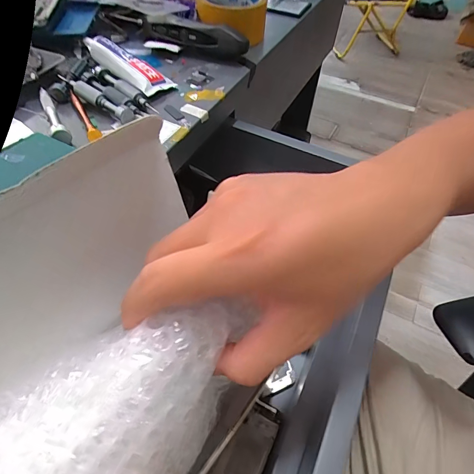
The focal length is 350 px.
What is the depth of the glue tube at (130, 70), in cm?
40.9
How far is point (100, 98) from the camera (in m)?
0.36
